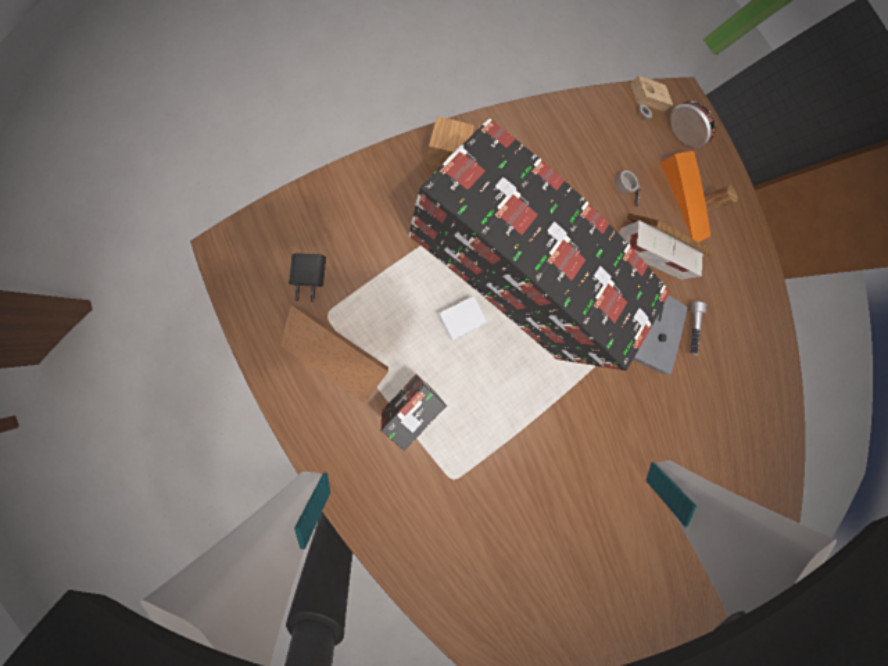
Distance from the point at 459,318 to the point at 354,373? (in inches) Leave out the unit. 5
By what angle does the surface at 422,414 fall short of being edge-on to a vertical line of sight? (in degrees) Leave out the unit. 90
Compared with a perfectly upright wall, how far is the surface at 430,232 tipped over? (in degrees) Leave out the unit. 0
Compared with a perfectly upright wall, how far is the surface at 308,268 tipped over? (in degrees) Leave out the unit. 90
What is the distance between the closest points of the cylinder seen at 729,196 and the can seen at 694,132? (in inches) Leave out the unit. 3
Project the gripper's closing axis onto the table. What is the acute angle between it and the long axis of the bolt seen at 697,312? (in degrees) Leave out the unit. 82
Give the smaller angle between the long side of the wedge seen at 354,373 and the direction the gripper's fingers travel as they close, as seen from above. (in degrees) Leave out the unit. 34
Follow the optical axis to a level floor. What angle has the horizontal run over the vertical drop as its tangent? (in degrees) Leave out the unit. 9
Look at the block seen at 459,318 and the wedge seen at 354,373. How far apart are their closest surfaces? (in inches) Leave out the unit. 3
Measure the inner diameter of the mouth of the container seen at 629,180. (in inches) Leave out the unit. 1
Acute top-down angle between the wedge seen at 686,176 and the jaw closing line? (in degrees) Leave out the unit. 67
